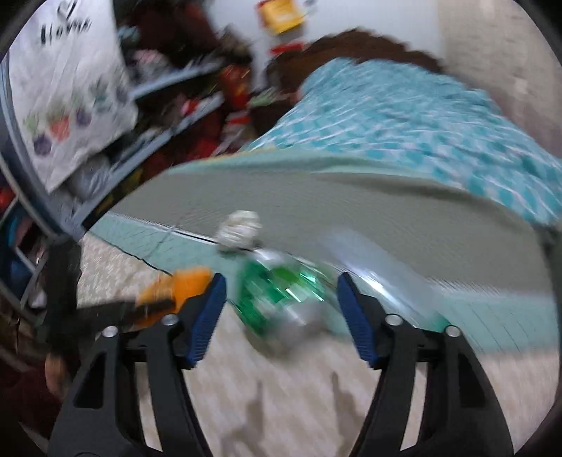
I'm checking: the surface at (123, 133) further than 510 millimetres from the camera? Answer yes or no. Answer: Yes
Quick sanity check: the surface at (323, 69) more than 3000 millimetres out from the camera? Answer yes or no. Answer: No
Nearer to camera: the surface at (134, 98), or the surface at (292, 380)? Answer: The surface at (292, 380)
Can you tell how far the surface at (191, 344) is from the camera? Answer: 65 millimetres
